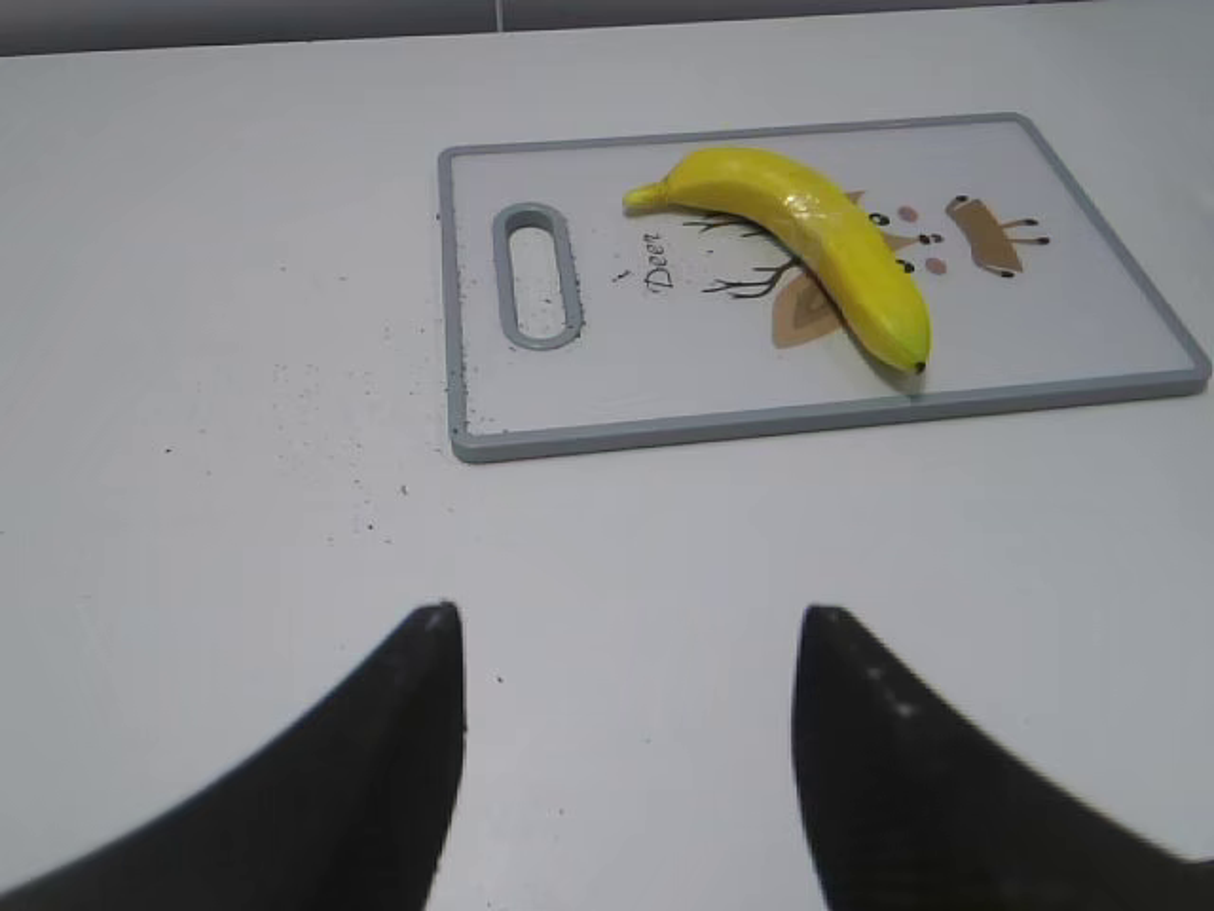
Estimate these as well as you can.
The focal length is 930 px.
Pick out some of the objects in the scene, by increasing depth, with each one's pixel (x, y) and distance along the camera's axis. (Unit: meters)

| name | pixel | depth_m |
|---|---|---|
| gray cutting board | [573, 323] | 0.464 |
| yellow banana | [805, 209] | 0.471 |

